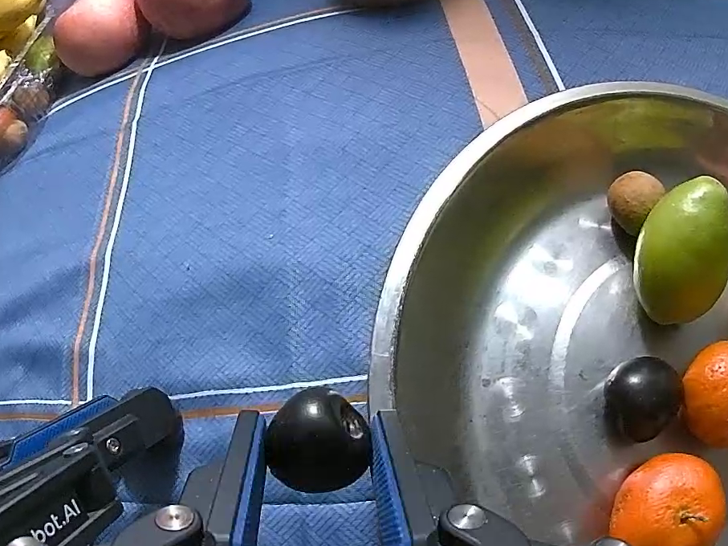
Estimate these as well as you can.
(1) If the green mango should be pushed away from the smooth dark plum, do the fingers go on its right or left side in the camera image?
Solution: left
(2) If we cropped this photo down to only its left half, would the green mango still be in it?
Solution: no
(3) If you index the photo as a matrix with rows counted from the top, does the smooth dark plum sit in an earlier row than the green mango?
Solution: no
